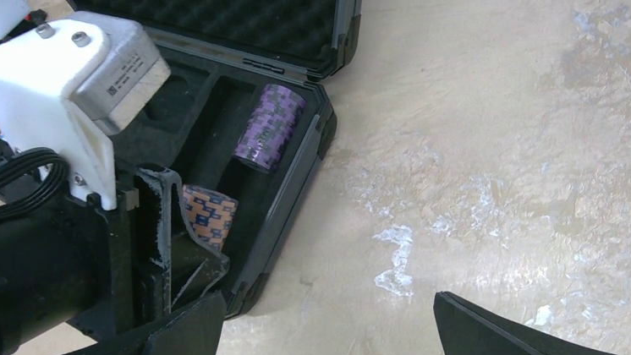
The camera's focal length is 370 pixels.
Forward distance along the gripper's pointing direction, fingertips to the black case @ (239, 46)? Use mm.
The black case @ (239, 46) is 267 millimetres ahead.
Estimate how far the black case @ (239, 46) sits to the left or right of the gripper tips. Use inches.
Roughly 3.2 inches left.
